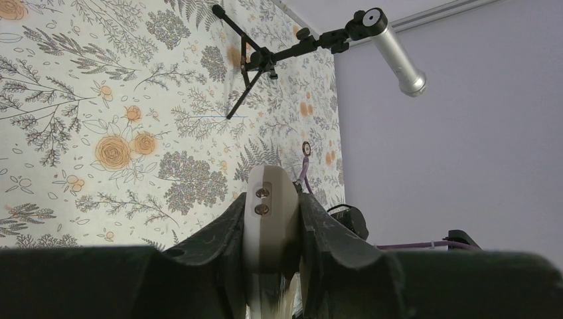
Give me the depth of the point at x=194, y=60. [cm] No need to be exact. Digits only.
44
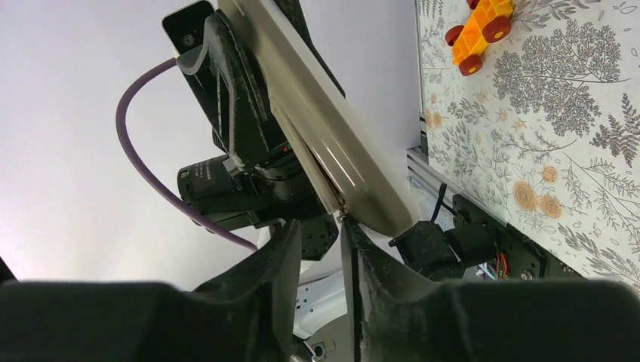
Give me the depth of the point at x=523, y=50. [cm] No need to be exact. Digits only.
35
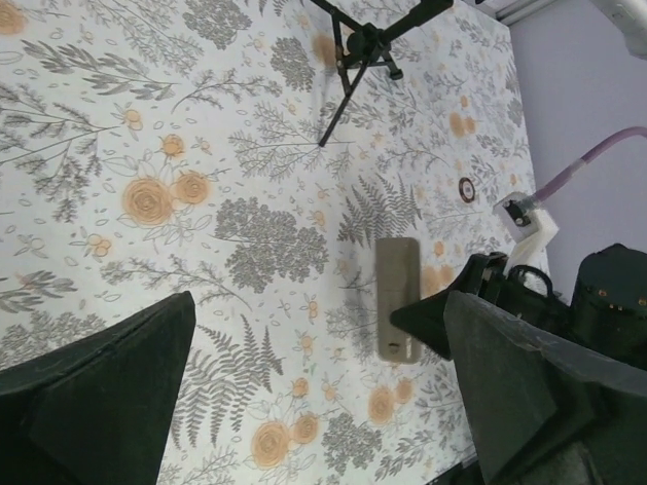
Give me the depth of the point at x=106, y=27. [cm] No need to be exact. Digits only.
36
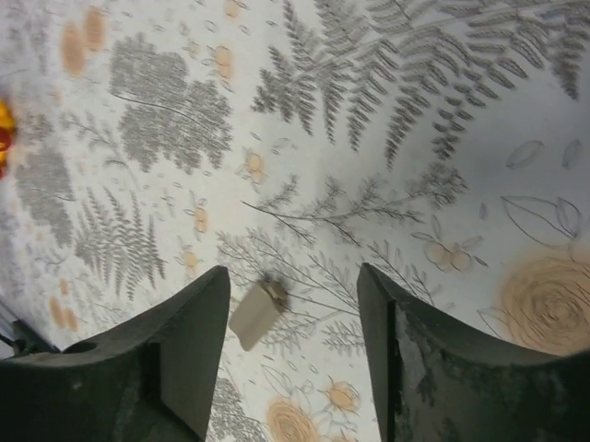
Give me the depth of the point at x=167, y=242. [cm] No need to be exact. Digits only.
29
